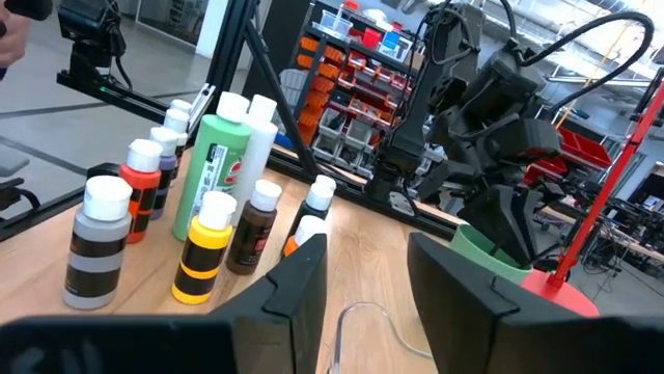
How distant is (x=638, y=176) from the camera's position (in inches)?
168.28

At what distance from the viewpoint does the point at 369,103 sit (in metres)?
2.284

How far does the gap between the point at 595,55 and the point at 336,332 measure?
526.7cm

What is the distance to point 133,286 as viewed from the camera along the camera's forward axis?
0.930 feet

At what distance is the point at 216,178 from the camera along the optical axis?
332mm

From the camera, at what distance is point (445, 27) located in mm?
584

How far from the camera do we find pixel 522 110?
0.372 m

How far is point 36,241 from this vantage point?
285mm

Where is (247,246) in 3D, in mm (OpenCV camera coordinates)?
(-86, 57, 336)

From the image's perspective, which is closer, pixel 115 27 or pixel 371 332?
pixel 371 332

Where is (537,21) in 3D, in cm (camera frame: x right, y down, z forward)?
(250.6, -205.4, 409.3)

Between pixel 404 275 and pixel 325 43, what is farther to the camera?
pixel 325 43

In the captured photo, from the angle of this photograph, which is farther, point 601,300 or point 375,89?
point 601,300

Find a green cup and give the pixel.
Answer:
[482, 244]

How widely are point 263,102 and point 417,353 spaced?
1.042 ft

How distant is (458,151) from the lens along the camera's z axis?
15.44 inches

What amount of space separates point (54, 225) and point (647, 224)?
3.826 meters

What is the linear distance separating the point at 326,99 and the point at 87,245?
235.4cm
